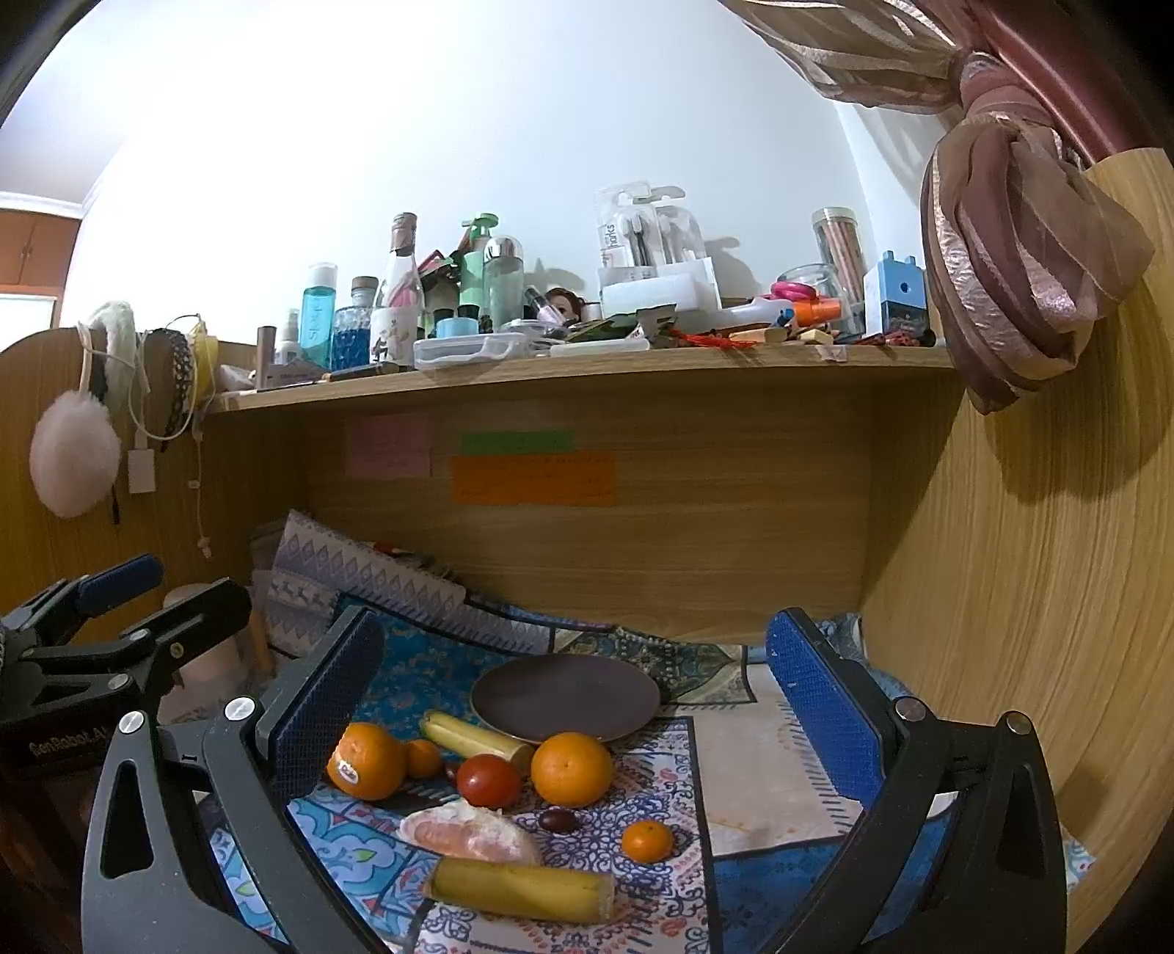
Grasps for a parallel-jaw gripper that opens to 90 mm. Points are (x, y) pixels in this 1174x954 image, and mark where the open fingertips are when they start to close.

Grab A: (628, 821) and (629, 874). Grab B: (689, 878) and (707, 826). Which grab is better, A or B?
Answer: A

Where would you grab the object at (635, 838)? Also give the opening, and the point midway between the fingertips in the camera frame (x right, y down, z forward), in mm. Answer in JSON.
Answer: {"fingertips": [[605, 843], [688, 846]], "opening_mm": 56, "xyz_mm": [49, 242, 233]}

